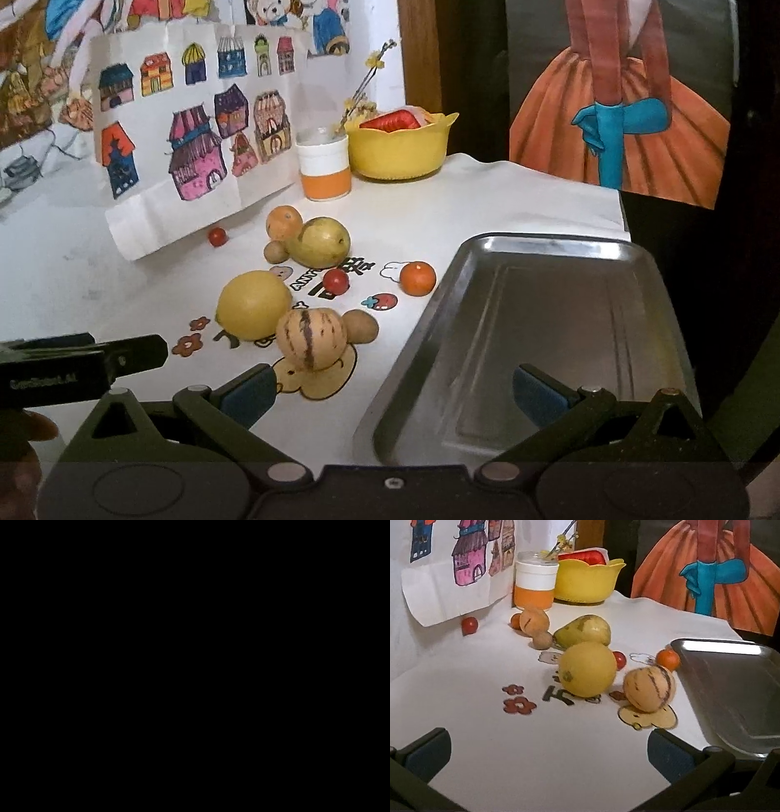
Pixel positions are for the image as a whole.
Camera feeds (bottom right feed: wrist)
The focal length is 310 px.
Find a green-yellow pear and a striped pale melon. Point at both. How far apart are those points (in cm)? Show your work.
Green-yellow pear: at (582, 631), depth: about 38.9 cm
Striped pale melon: at (649, 689), depth: about 26.8 cm
Gap across the image: about 7.8 cm
Depth gap = 38.9 - 26.8 = 12.1 cm
Distance = sqrt(gap across the image^2 + depth gap^2) = sqrt(7.8^2 + 12.1^2) = 14.4 cm
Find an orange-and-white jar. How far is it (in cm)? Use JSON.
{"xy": [536, 584], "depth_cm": 56.3}
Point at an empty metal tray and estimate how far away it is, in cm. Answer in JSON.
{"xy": [754, 700], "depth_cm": 31.3}
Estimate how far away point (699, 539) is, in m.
0.894
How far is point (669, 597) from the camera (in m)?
0.993
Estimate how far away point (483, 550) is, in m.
0.416
